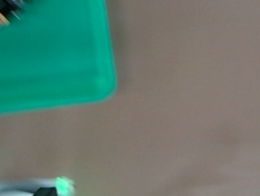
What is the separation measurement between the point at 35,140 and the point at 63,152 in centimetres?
5.6

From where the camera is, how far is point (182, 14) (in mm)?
561

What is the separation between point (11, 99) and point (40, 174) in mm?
187

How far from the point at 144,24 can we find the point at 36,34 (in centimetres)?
17.1

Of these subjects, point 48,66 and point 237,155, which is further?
point 237,155

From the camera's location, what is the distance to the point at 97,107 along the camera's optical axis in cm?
64.7

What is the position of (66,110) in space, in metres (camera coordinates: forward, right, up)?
(0.647, -0.111, -0.020)

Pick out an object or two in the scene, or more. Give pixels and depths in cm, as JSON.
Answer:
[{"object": "green tray", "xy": [30, 66], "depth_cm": 59.6}]

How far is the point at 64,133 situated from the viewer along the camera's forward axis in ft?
2.211

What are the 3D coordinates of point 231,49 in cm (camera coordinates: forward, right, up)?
(59.7, 18.1, 8.6)

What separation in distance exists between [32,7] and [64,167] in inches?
12.67

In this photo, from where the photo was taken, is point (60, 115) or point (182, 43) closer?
point (182, 43)

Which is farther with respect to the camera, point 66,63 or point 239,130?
point 239,130

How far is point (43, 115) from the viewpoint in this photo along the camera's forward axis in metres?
0.651

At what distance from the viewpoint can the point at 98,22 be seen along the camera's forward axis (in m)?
0.548

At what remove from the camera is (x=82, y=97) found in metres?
0.609

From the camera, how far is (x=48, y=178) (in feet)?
2.394

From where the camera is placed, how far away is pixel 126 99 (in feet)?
2.107
